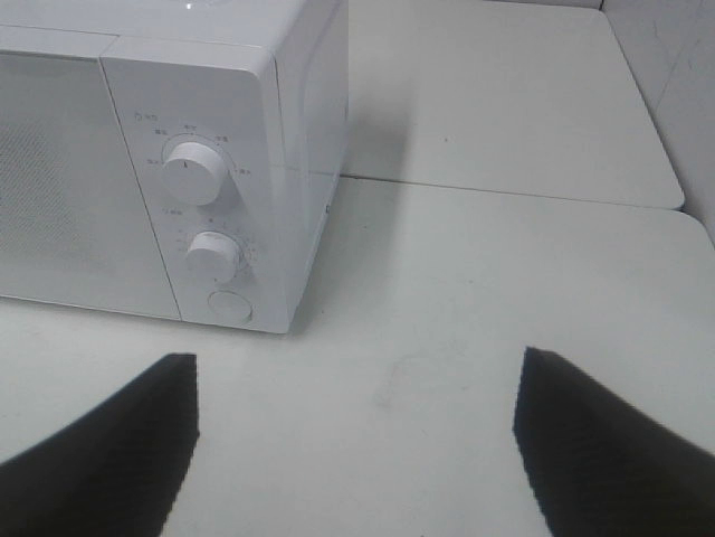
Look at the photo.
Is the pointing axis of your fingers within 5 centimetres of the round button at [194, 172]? no
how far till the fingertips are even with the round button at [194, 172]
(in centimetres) about 22.9 centimetres
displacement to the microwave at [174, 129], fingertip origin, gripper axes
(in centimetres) left 10.5 centimetres / up 1.8 centimetres / forward 24.0 centimetres
